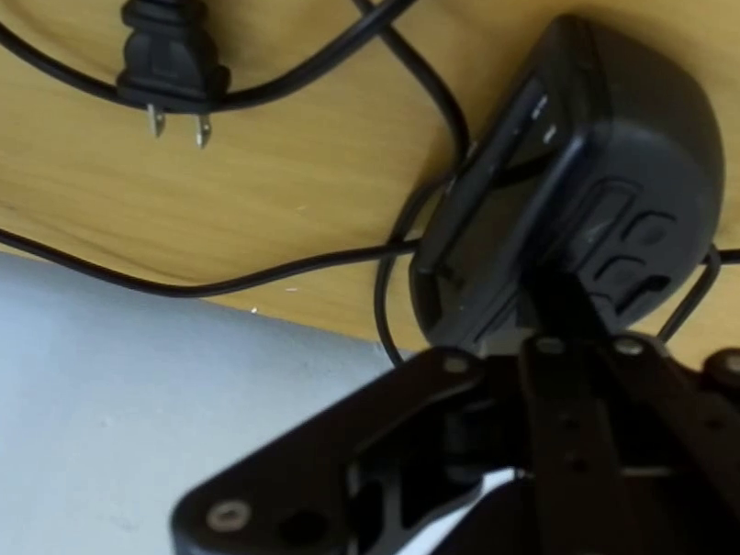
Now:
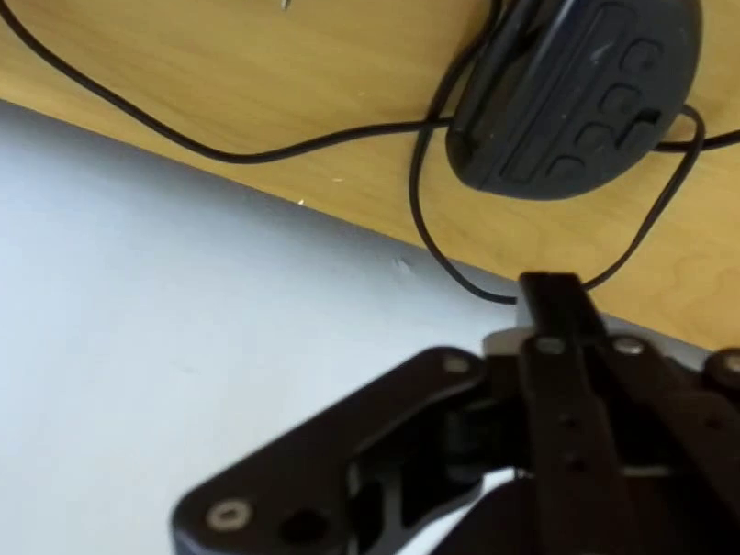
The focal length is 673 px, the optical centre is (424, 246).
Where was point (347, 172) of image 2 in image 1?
[297, 281]
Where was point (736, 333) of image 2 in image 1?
out of view
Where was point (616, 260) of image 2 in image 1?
hidden
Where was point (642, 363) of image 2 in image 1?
on the gripper
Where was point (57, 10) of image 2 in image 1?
out of view
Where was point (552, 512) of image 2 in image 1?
on the gripper
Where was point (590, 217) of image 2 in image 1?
hidden
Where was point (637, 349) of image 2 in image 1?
on the gripper
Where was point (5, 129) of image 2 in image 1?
out of view
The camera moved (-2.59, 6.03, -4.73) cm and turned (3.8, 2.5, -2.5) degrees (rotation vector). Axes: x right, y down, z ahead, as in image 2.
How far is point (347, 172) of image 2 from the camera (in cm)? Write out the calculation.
In image 1: (297, 281)
Lens distortion: small
With the camera's turn undone = (297, 281) rotated by (-3.8, -2.5, 2.5) degrees = (263, 320)
Parallax in y = 320 − 172 = 148 px
Pixels from centre = 320 − 246 = 74 px
Depth = (focal length × move down − pixels from centre × move ahead) ÷ parallax = (673 × 6.03 − 74 × (-4.73)) ÷ 148 = (4058.19 − (-350.02)) ÷ 148 = 4408.21 ÷ 148 = 29.8 cm
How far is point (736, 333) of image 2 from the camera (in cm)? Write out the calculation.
In image 1: out of view, so can't triangulate
Depth by eye ≈ 36.3 cm
